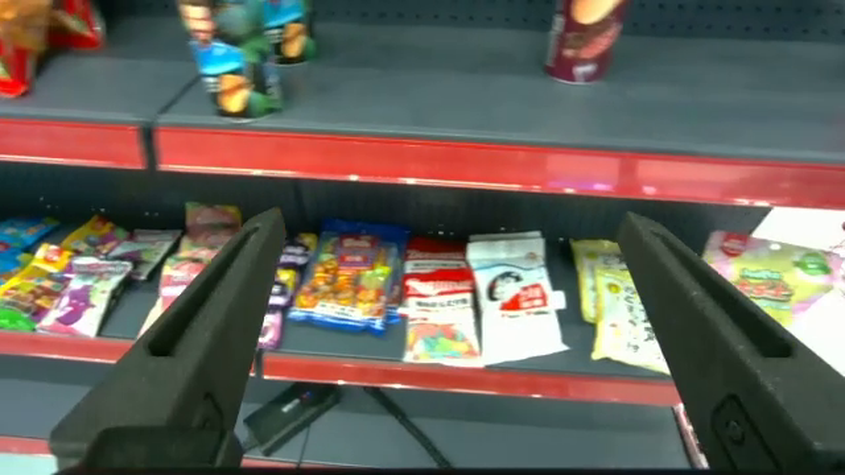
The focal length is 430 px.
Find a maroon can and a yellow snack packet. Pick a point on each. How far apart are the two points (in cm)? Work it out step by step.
Maroon can: pixel (585, 32), depth ~ 43.2 cm
Yellow snack packet: pixel (626, 341), depth ~ 68.7 cm
Gap in the image plane ~ 39.9 cm
Depth gap = 68.7 - 43.2 = 25.5 cm
Total distance = sqrt(gap in the image plane**2 + depth gap**2) = sqrt(39.9**2 + 25.5**2) = 47.4 cm
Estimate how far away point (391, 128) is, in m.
0.385
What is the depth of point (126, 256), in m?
0.801
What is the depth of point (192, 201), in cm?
84.1
